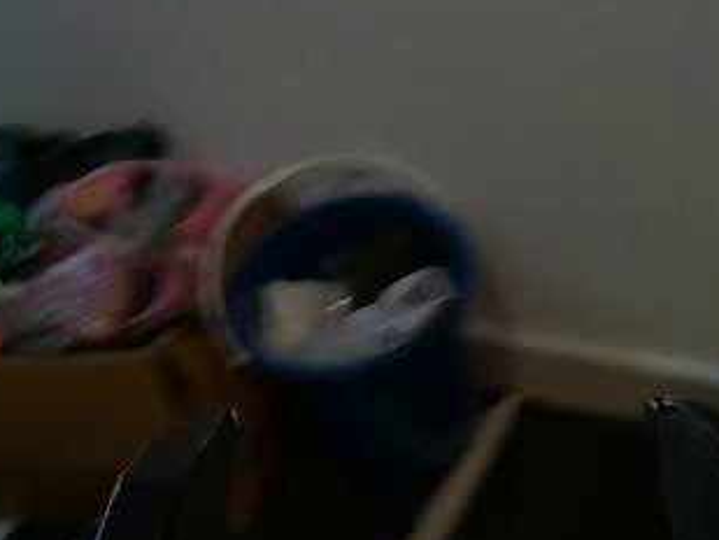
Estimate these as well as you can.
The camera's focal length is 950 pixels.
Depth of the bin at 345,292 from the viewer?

roughly 42.6 in

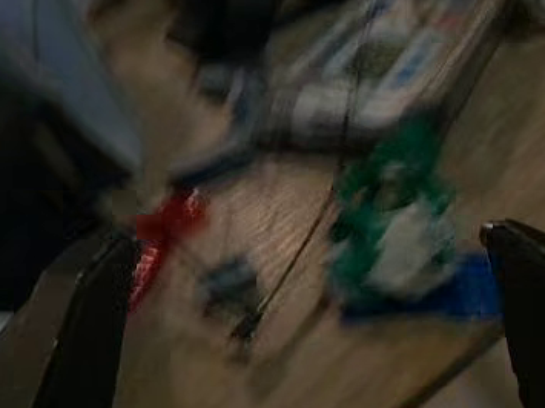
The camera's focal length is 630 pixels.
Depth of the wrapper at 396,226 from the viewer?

roughly 6.7 in

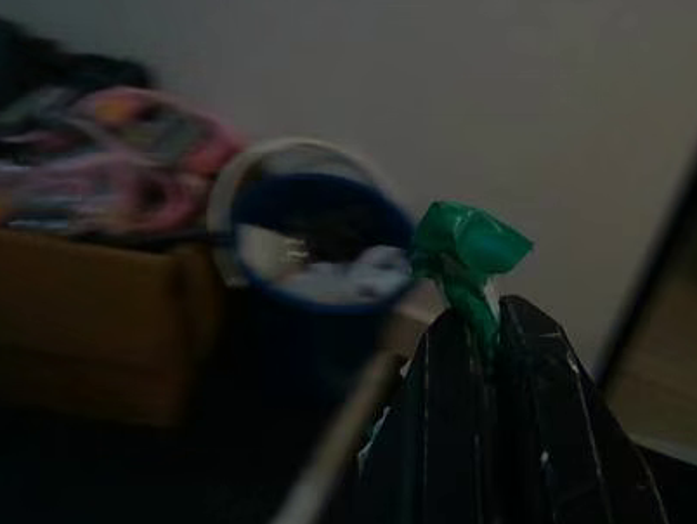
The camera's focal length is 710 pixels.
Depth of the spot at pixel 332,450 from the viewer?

roughly 40.7 in

